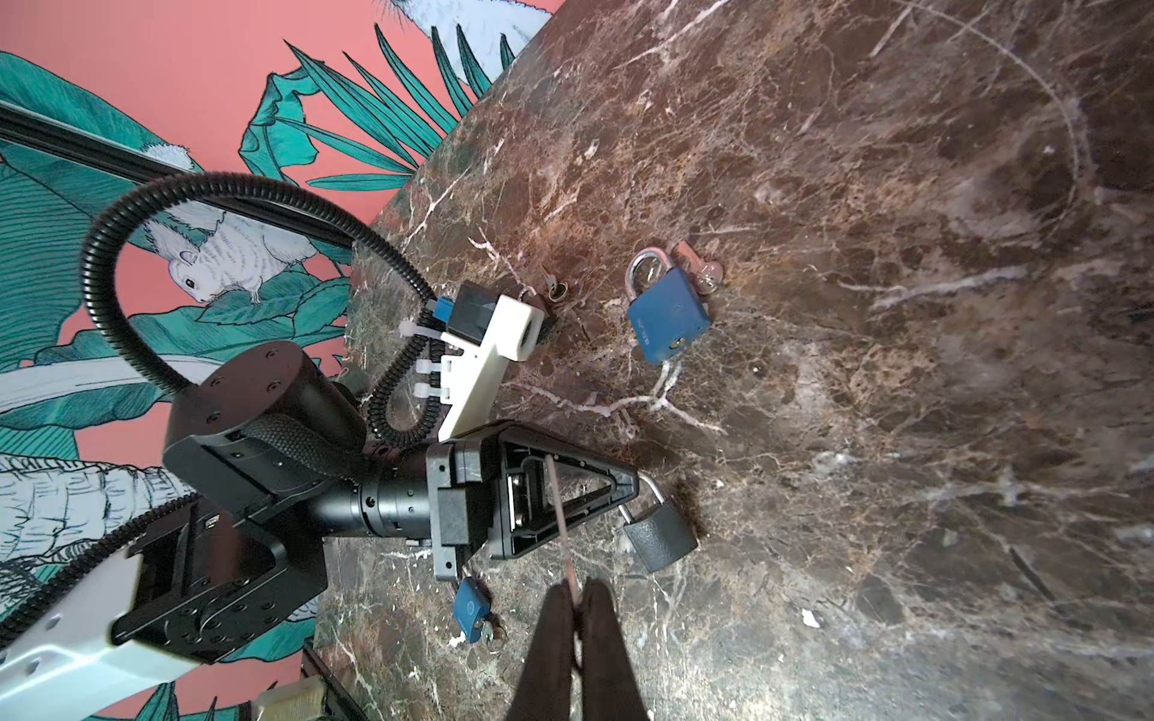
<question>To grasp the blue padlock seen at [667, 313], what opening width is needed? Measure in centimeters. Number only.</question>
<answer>4.4</answer>
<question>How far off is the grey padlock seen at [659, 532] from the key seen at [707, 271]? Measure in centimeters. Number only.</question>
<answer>14.3</answer>
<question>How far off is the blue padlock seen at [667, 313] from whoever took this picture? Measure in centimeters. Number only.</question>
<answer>24.4</answer>
